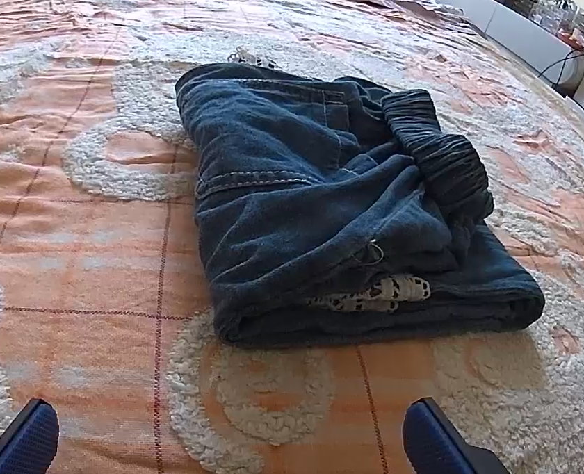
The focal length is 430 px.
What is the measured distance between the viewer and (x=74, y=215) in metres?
0.19

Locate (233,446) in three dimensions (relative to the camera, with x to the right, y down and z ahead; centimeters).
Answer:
(-1.8, 6.9, 12.8)

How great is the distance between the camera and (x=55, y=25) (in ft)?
1.32

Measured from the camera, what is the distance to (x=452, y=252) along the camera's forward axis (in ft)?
0.69

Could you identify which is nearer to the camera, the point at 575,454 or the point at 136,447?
the point at 136,447

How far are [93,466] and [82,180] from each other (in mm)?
156

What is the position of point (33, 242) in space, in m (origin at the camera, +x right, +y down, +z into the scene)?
(-0.118, 0.000, 0.171)

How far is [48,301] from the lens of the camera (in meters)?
0.15

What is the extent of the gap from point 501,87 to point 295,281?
2.130 feet

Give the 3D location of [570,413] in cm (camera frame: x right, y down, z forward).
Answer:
(15.1, 8.5, 17.7)

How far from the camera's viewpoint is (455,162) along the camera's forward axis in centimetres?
20.1

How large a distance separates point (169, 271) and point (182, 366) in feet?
0.16

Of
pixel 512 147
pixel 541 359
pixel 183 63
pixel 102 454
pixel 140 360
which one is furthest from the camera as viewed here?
pixel 512 147

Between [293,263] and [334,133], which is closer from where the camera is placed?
[293,263]

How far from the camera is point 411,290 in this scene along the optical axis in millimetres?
180

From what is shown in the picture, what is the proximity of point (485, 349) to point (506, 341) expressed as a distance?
0.062 ft

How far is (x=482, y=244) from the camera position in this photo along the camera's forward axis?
0.775 ft

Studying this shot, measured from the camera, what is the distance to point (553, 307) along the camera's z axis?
0.24 m

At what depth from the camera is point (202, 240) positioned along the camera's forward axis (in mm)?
161

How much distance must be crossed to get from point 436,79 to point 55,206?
0.49m

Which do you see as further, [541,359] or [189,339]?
[541,359]

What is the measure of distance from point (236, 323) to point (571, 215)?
1.185 ft

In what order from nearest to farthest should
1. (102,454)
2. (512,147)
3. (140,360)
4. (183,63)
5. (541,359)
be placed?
(102,454) → (140,360) → (541,359) → (183,63) → (512,147)
